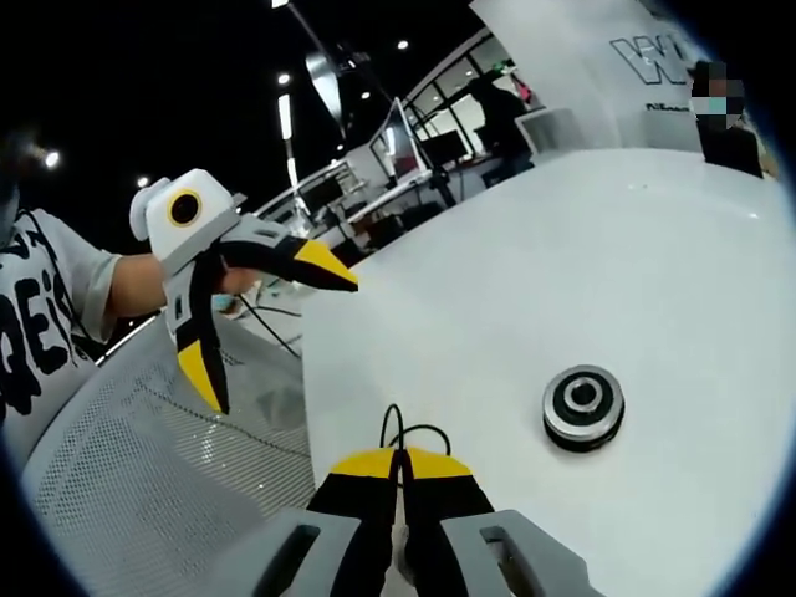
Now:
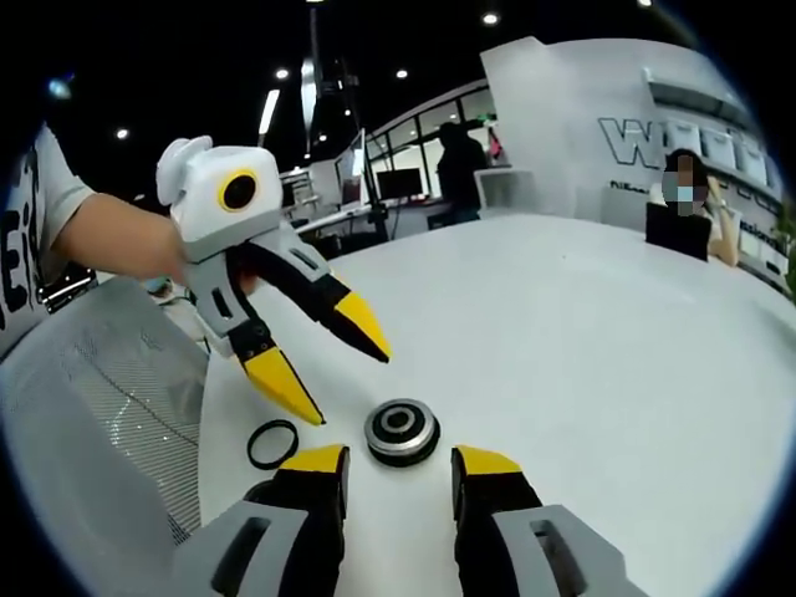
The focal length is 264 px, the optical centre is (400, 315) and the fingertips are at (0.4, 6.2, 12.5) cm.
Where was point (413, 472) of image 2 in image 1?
[594, 457]
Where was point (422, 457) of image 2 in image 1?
[606, 439]
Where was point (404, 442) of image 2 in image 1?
[592, 423]
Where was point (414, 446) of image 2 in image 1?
[603, 428]
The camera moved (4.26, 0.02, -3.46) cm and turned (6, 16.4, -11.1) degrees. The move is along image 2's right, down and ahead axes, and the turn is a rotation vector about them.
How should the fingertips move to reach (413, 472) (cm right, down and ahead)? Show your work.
In image 1: (594, 457)
Lens distortion: too large to triangulate
Depth ≈ 13.2 cm
Right of the camera ≈ 0.7 cm
Down from the camera ≈ 8.9 cm
Offset = (right, down, depth) - fingertips = (0.7, 8.9, 13.2) - (0.4, 6.2, 12.5) = (0.3, 2.7, 0.7) cm
Between the fingers? no
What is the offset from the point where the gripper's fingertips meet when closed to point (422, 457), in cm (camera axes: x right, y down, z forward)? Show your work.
In image 1: (606, 439)
Lens distortion: too large to triangulate
Depth ≈ 13.4 cm
Right of the camera ≈ 1.2 cm
Down from the camera ≈ 8.0 cm
Offset = (right, down, depth) - fingertips = (1.2, 8.0, 13.4) - (0.4, 6.2, 12.5) = (0.8, 1.8, 0.9) cm
Between the fingers? no
